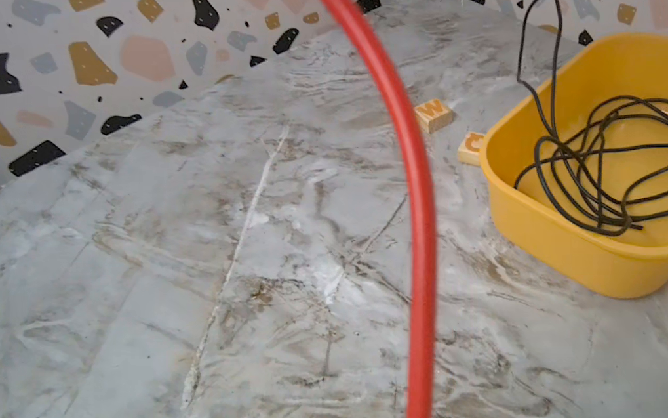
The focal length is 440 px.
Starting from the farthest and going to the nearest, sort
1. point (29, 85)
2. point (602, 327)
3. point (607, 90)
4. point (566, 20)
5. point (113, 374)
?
point (29, 85) > point (566, 20) > point (607, 90) > point (113, 374) > point (602, 327)

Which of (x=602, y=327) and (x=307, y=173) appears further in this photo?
(x=307, y=173)

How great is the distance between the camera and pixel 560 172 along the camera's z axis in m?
0.366

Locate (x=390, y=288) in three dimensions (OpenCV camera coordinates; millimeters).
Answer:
(45, 58, 335)

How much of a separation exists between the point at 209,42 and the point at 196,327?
1.413 feet

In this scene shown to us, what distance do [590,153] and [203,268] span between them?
0.344 metres

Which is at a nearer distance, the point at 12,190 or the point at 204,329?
the point at 204,329

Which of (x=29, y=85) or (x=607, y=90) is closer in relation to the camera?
(x=607, y=90)

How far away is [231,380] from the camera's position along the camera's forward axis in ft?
1.042

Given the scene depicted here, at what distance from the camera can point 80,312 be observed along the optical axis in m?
0.397

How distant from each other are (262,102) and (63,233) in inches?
9.38

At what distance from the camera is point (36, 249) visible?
46.6cm

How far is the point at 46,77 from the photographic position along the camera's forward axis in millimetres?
598

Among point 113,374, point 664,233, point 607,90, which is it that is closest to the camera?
point 664,233

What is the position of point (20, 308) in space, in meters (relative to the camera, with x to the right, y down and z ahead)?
(-0.253, 0.080, 0.417)

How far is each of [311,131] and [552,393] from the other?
1.141ft

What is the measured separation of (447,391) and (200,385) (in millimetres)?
170

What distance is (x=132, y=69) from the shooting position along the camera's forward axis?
0.636 meters

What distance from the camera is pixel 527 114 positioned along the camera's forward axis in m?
0.346

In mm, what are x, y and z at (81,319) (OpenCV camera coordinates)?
(-195, 84, 391)

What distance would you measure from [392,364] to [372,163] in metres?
0.203

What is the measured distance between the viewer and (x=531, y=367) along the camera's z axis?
0.265 meters

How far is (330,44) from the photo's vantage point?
2.063 ft
